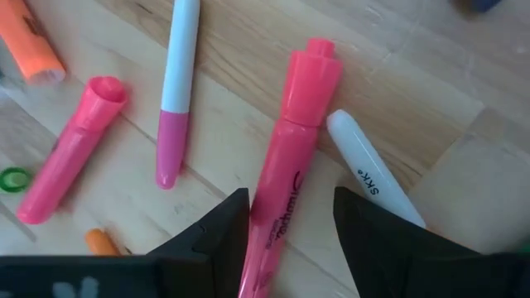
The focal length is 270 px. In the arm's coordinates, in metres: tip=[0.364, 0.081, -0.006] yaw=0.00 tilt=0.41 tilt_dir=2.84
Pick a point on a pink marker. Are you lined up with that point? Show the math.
Pink marker: at (291, 157)
Where the gripper would land: (291, 196)
Gap right in the image ~ 0.002 m
Gap up in the image ~ 0.018 m
Image right, in the arm's axes = (cos(yaw), sin(yaw)) = (cos(0.00), sin(0.00)) = (1.000, 0.000)
Image up, in the arm's axes = (-sin(yaw), cos(yaw)) = (0.000, 1.000)
Move = gap right * image right + gap up * image up = 0.002 * (1.000, 0.000) + 0.018 * (0.000, 1.000) = (0.002, 0.018) m
Target = tip + move = (0.364, 0.081) + (0.002, 0.018) = (0.366, 0.099) m
Distance to move = sqrt(0.002**2 + 0.018**2) = 0.018 m
Lined up (within 0.02 m)? 0.018 < 0.02, so yes
